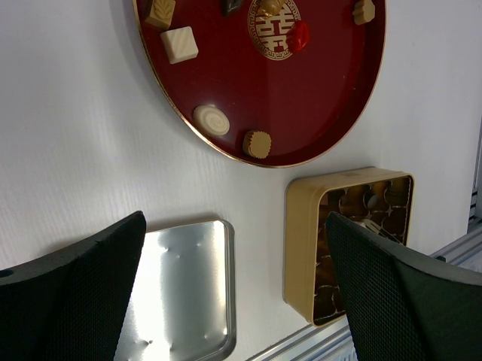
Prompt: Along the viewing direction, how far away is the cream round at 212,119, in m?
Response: Somewhere near 0.285 metres.

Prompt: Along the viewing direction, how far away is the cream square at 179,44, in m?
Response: Somewhere near 0.255 metres.

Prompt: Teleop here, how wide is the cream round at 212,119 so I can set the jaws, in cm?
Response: Approximately 3.4 centimetres.

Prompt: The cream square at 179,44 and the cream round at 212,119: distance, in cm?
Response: ~7.1 centimetres

